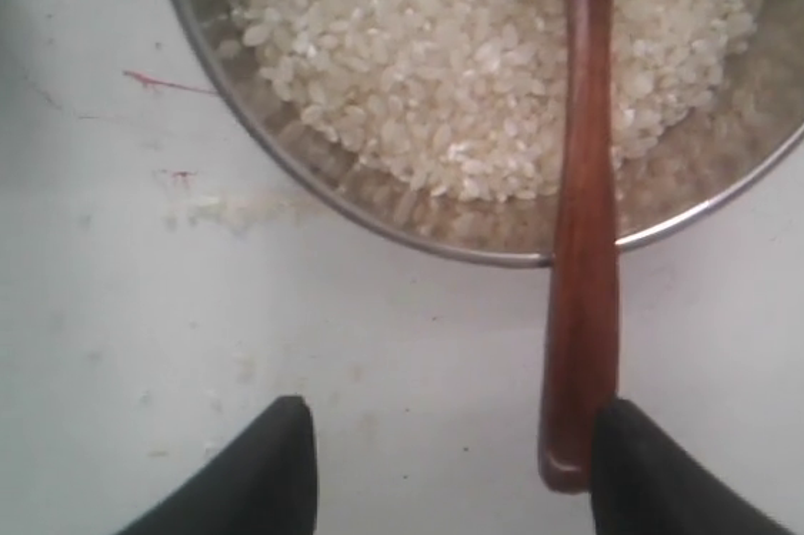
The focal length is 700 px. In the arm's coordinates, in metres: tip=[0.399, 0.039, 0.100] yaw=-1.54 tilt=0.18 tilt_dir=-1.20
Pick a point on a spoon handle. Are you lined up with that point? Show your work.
Spoon handle: at (583, 268)
Going straight down, the gripper lands at: (390, 296)
Gap right in the picture ~ 0.030 m
Gap up in the picture ~ 0.030 m
Picture right, in the arm's axes = (cos(yaw), sin(yaw)) = (cos(-1.54), sin(-1.54)) = (0.031, -1.000)
Picture up, in the arm's axes = (-sin(yaw), cos(yaw)) = (1.000, 0.031)
Move = gap right * picture right + gap up * picture up = 0.030 * (0.031, -1.000) + 0.030 * (1.000, 0.031) = (0.031, -0.029) m
New position = tip + move = (0.399, 0.039) + (0.031, -0.029) = (0.430, 0.010) m
Length of the move = sqrt(0.031**2 + (-0.029)**2) = 0.042 m
Lined up (within 0.02 m)? 0.042 >= 0.02, so no
